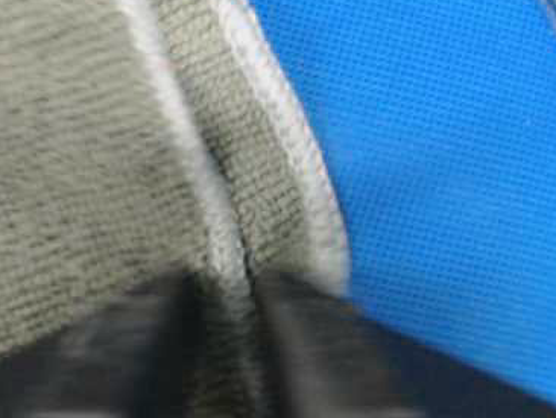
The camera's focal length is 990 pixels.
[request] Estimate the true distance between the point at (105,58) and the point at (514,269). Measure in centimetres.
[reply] 7.6
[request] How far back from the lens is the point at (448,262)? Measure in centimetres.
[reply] 16.2
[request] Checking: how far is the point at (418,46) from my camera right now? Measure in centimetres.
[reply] 16.4
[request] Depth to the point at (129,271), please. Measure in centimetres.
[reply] 16.3
